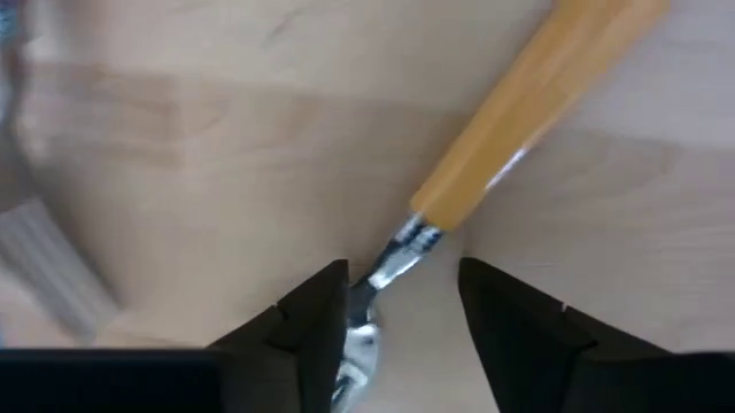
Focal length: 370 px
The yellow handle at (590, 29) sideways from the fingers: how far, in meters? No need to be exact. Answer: 0.04 meters right.
